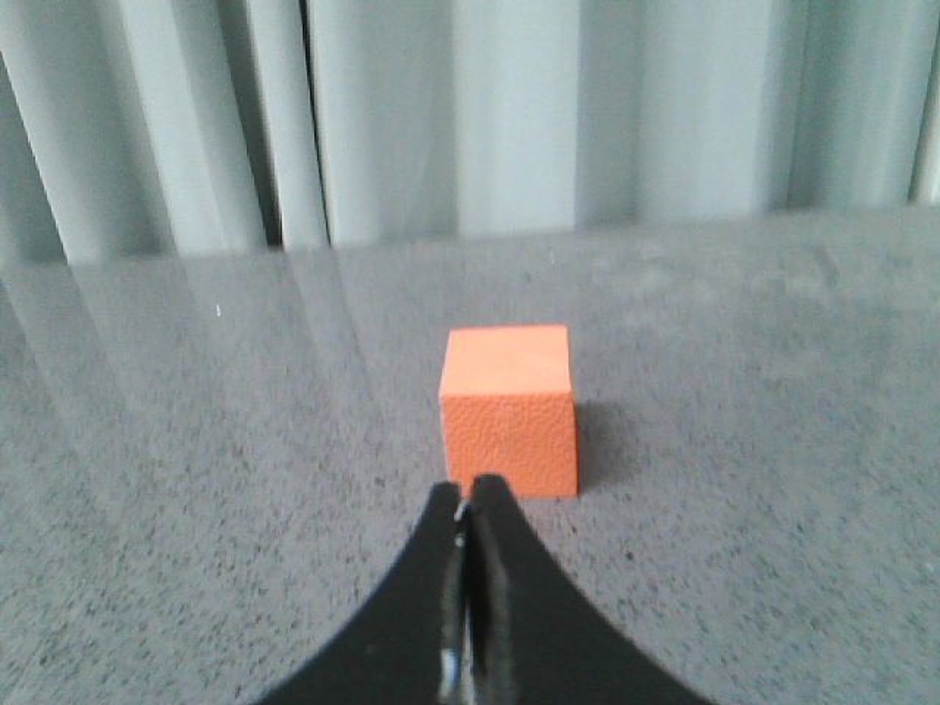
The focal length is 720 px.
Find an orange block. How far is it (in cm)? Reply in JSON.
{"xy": [507, 397], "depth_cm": 30.8}
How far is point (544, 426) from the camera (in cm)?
31.5
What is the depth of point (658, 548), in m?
0.30
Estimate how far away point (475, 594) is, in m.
0.09
